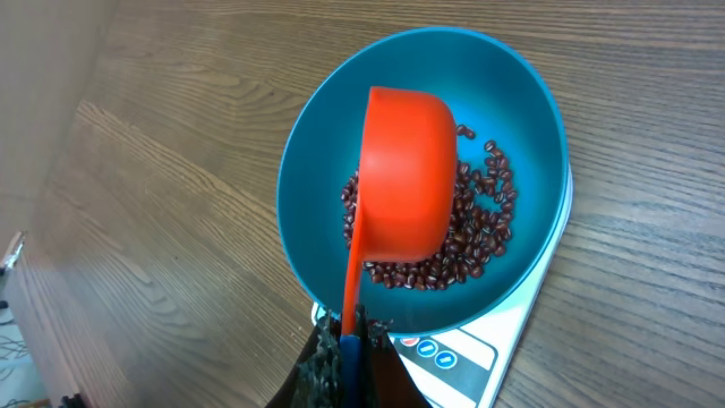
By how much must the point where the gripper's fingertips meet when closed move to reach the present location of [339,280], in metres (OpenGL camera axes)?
(-0.013, -0.014, -0.137)

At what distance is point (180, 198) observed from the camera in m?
0.474

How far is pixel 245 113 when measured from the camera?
0.439 metres

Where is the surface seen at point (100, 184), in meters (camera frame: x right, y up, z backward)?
(-0.432, 0.030, -0.607)

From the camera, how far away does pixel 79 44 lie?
0.701m

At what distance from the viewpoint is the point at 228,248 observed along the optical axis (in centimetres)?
40.8

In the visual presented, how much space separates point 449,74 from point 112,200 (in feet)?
1.863

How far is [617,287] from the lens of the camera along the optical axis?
0.715 ft

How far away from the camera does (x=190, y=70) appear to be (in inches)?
20.68

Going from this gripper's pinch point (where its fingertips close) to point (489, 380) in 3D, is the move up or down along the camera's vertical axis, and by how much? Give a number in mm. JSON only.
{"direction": "down", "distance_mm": 76}

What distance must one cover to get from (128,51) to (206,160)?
14.37 inches

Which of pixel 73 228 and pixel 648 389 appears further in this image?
pixel 73 228

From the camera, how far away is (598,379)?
0.214m

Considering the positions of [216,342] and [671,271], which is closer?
[671,271]

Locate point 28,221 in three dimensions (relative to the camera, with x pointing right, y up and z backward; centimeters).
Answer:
(-67.2, -3.9, -73.9)

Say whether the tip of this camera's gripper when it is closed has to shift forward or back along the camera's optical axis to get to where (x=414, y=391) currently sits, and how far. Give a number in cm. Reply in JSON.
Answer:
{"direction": "back", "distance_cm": 3.5}

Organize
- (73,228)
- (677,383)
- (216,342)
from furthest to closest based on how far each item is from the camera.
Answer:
(73,228) > (216,342) > (677,383)

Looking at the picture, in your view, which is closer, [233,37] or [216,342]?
[216,342]

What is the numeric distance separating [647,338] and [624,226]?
65mm

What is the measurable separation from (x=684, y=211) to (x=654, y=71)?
0.295 feet

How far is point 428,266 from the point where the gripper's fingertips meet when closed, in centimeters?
14.5

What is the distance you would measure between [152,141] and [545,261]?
21.37 inches

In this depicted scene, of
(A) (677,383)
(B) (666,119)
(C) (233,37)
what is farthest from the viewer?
(C) (233,37)

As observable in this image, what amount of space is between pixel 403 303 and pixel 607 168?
0.510ft

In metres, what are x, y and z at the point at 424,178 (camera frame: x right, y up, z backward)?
(0.019, 0.007, -0.111)

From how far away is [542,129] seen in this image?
181 mm

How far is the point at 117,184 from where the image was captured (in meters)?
0.573
